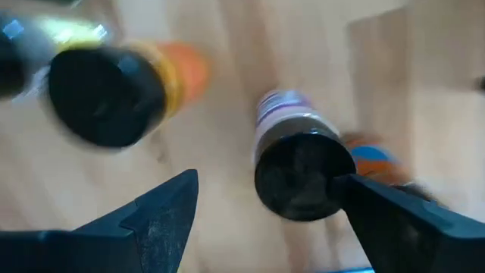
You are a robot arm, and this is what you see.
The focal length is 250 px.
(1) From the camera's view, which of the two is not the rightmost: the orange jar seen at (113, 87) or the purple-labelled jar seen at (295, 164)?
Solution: the orange jar
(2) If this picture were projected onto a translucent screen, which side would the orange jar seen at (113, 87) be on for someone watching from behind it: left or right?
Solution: right
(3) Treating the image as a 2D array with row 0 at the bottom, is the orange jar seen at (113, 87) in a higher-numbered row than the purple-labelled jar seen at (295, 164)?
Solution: yes
